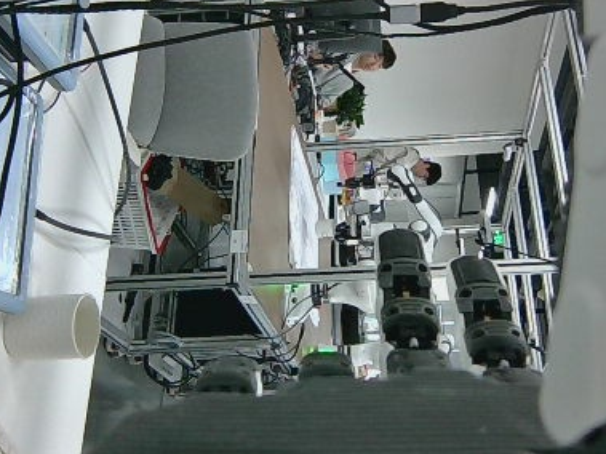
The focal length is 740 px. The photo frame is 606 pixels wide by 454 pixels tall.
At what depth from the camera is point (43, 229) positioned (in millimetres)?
1070

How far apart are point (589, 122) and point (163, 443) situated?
78 mm

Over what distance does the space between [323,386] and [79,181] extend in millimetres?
1123

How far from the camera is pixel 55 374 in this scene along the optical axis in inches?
43.13

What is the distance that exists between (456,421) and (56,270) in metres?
1.061

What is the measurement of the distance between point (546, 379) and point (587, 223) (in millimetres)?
24

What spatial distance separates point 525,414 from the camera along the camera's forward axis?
119 millimetres

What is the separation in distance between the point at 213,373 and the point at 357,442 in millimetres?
103

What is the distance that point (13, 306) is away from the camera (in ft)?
3.053

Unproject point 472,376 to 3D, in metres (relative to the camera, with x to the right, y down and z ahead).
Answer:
(0.031, 0.027, 0.135)

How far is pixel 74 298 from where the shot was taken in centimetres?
98.0

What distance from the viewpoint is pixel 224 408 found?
0.400ft

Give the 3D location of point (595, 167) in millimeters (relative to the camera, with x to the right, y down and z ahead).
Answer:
(41, -8, 101)

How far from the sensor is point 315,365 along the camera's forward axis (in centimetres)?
20.2

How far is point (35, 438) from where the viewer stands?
1034 millimetres

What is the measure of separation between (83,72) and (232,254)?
3.939 ft

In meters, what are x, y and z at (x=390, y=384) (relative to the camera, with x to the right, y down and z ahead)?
(0.015, 0.028, 0.131)

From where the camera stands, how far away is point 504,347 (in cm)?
25.6
